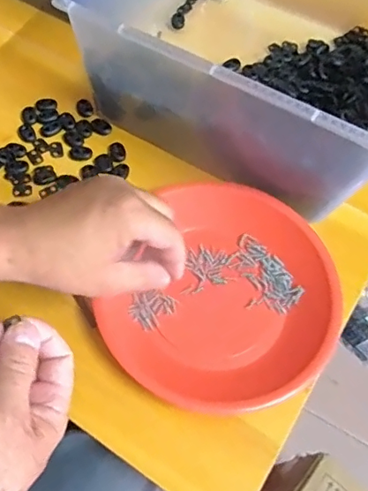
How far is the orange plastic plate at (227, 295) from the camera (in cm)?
42.5
